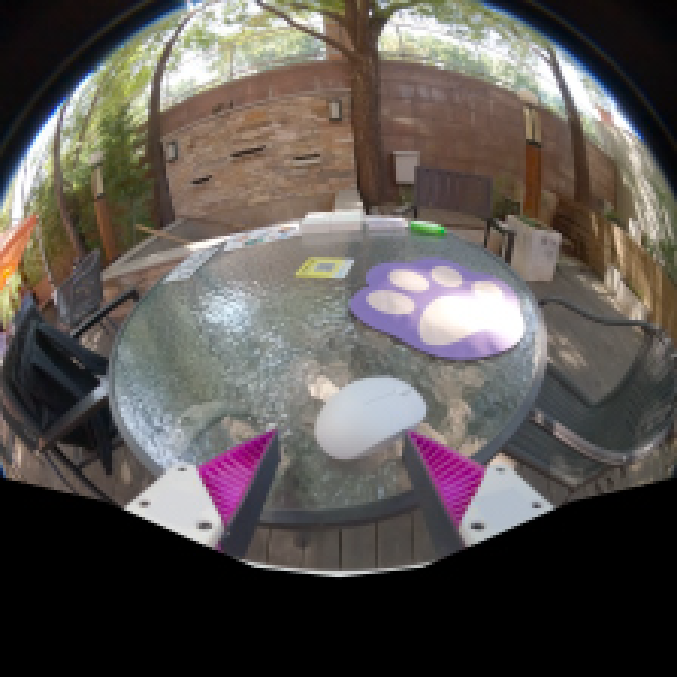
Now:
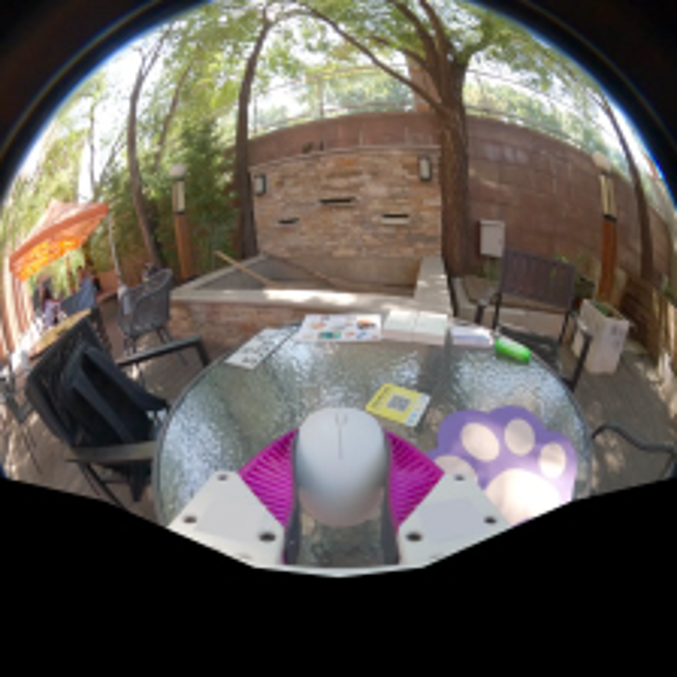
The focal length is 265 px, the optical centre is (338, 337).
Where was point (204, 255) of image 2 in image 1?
[125, 233]
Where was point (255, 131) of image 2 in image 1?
[166, 104]
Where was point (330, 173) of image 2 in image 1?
[240, 127]
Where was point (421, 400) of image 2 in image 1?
[345, 263]
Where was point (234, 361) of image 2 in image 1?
[170, 280]
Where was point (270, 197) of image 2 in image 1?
[182, 162]
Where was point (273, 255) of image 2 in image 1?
[190, 216]
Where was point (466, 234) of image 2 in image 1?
[380, 165]
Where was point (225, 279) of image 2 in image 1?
[147, 249]
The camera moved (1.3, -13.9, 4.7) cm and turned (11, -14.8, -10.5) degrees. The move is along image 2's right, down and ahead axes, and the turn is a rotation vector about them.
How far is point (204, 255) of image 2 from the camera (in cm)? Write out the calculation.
Match in image 1: (125, 233)
Lens distortion: too large to triangulate
Depth by eye ~ 329.9 cm
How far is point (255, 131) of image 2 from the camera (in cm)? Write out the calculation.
Match in image 1: (166, 104)
Lens distortion: too large to triangulate
Depth by eye ~ 306.2 cm
